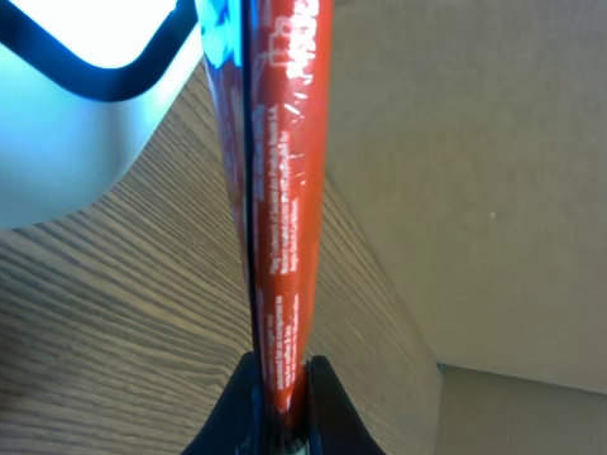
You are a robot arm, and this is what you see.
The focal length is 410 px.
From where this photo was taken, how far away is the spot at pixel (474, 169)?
The spot at pixel (474, 169) sits about 11.2 in away.
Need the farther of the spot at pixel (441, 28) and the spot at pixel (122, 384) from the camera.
Looks like the spot at pixel (441, 28).
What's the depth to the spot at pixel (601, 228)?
I'd say 11.8 in.
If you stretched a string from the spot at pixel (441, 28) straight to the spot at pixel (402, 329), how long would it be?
Somewhere around 14.4 in.
